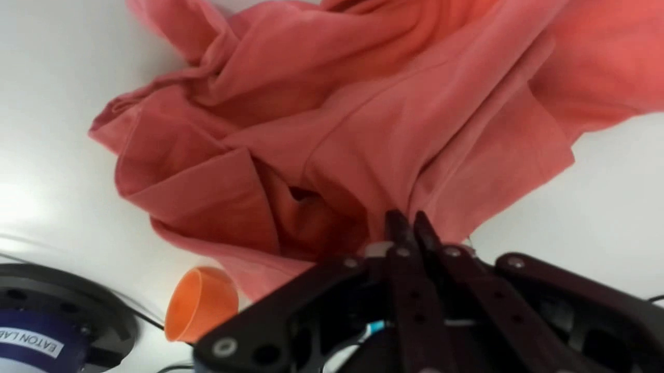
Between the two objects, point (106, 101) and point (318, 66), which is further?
point (106, 101)

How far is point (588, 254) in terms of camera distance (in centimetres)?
33.2

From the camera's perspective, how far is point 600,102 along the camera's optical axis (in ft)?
0.72

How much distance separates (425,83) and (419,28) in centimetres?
3.8

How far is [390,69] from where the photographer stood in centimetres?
20.3

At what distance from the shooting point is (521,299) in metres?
0.10

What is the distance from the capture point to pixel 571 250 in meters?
0.33

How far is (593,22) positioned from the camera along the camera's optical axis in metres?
0.20

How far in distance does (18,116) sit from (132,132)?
103mm

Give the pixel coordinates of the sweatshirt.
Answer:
(322, 119)

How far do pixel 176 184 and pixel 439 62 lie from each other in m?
0.14

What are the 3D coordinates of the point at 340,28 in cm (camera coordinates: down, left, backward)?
(-8.1, -0.4, -19.2)

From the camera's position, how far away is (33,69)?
0.22m

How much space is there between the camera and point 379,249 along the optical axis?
0.14 metres

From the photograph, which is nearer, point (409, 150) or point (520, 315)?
point (520, 315)

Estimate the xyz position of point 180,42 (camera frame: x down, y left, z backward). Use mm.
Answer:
(-74, 77, -193)

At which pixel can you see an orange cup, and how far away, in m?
[199,305], 0.295 m

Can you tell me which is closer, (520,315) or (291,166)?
(520,315)

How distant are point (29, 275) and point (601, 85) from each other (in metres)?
0.43
